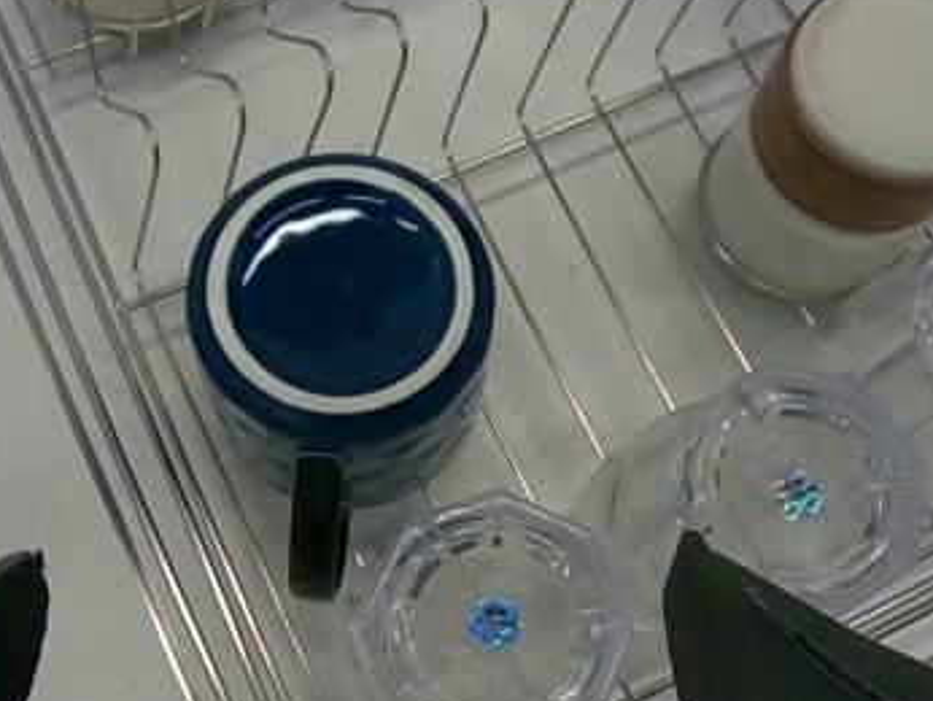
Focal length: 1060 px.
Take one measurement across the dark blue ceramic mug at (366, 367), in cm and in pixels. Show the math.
True span ≈ 10.2 cm
Edge pixels: (282, 165), (416, 486)
Apparent span = √((416 − 282)² + (486 − 165)²) = 348 px
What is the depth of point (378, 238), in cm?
27.9
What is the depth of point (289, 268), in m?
0.277
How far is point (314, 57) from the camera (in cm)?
42.3
